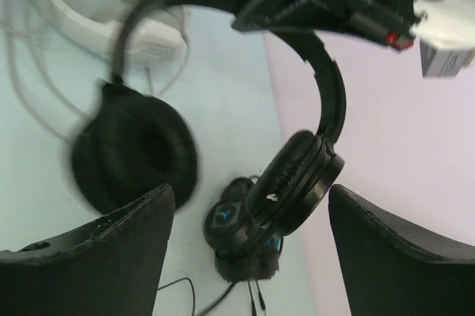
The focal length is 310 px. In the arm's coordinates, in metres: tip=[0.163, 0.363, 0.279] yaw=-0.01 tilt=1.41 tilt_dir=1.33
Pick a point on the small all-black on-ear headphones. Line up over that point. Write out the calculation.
Small all-black on-ear headphones: at (133, 149)
Spot straight below the gripper: (23, 236)
Error right in the image ≈ -0.034 m, ignoring height (the point only appears right of the landing spot because of the viewpoint)
Error up in the image ≈ 0.021 m
Image right, in the arm's axes = (cos(yaw), sin(yaw)) = (cos(-0.01), sin(-0.01)) = (1.000, -0.010)
Image up, in the arm's axes = (-sin(yaw), cos(yaw)) = (0.010, 1.000)
Move = error right × image right + error up × image up = -0.034 × (1.000, -0.010) + 0.021 × (0.010, 1.000) = (-0.034, 0.021) m
Target = tip + move = (0.163, 0.363) + (-0.034, 0.021) = (0.129, 0.384) m
Length of the move = √((-0.034)² + 0.021²) = 0.040 m
Lined up to begin with (within 0.02 m)? 0.040 ≥ 0.02, so no
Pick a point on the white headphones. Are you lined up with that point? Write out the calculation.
White headphones: at (156, 40)
Spot straight below the gripper: (23, 236)
Error right in the image ≈ 0.051 m
Error up in the image ≈ 0.232 m
Image right, in the arm's axes = (cos(yaw), sin(yaw)) = (cos(-0.01), sin(-0.01)) = (1.000, -0.010)
Image up, in the arm's axes = (-sin(yaw), cos(yaw)) = (0.010, 1.000)
Move = error right × image right + error up × image up = 0.051 × (1.000, -0.010) + 0.232 × (0.010, 1.000) = (0.053, 0.231) m
Target = tip + move = (0.163, 0.363) + (0.053, 0.231) = (0.216, 0.594) m
Length of the move = √(0.053² + 0.231²) = 0.237 m
Lined up (within 0.02 m)? 0.237 ≥ 0.02, so no
